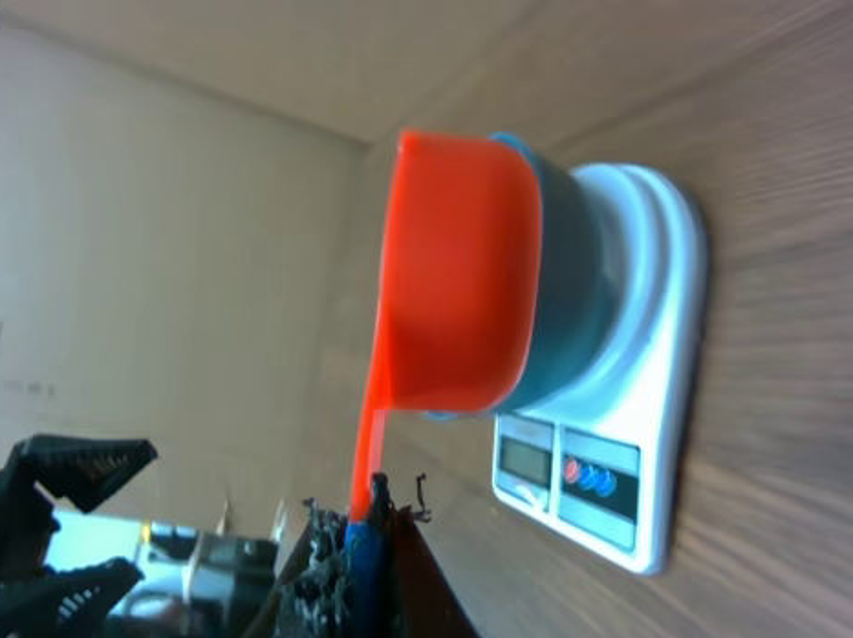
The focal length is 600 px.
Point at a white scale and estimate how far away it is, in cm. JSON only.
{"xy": [586, 446], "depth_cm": 33.3}
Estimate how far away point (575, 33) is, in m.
0.486
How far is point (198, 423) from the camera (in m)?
1.085
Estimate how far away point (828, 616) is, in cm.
21.9
